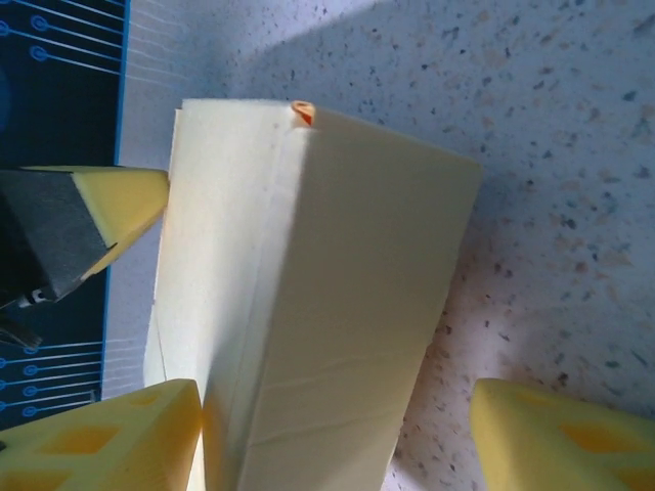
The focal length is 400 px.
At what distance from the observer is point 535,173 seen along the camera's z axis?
9.3 centimetres

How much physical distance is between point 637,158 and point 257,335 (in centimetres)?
8.0

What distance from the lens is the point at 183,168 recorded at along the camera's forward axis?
162mm

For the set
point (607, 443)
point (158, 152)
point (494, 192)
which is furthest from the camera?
point (158, 152)

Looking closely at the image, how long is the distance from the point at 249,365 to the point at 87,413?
32mm

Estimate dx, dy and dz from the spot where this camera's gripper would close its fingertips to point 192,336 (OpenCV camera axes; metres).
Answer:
(-0.041, -0.009, 0.024)

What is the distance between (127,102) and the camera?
0.486m

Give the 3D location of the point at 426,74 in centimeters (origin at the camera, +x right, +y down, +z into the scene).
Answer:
(2.9, -5.3, 12.0)

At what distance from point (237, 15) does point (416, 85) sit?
159 mm

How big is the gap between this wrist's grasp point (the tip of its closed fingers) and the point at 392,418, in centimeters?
1.5

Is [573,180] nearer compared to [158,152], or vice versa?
[573,180]

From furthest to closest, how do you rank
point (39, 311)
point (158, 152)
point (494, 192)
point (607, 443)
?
1. point (39, 311)
2. point (158, 152)
3. point (494, 192)
4. point (607, 443)

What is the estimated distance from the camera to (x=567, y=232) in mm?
88

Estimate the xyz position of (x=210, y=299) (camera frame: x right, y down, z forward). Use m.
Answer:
(-0.031, 0.013, 0.104)

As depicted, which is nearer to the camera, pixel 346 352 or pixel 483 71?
pixel 346 352

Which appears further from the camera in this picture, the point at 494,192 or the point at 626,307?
the point at 494,192

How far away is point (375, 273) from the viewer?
0.079m

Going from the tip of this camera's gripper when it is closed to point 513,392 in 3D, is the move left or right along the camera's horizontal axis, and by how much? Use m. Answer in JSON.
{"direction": "right", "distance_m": 0.036}

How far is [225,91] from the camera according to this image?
0.795 ft

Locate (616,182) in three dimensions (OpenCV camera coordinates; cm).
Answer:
(5.8, -1.4, 8.0)

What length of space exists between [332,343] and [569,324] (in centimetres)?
5.3

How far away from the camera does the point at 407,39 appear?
12.6cm

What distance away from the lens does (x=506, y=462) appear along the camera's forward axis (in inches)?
2.99

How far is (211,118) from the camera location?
0.412ft

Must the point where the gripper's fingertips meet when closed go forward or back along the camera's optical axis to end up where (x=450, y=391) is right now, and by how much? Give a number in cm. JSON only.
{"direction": "forward", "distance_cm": 1.8}

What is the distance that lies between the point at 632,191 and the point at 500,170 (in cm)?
2.9
